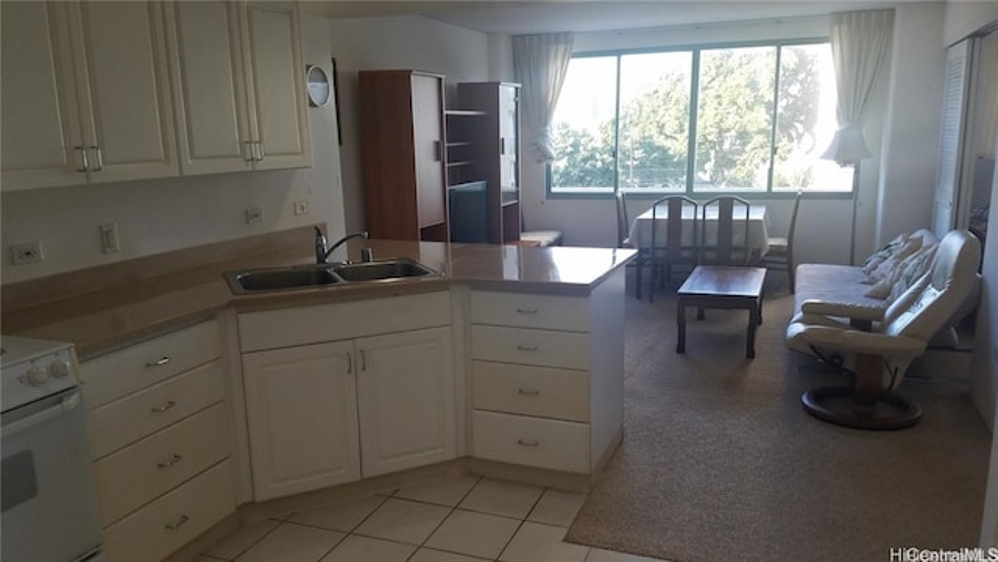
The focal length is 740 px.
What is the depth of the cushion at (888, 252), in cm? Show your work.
Edge pixels: (863, 271), (909, 232)
Real span ≈ 42.5 cm
Apparent span = √((909 − 863)² + (271 − 232)²) = 60 px
Distance from the camera = focal length × real span ÷ apparent span = 740 × 42.5 ÷ 60 = 524.2 cm
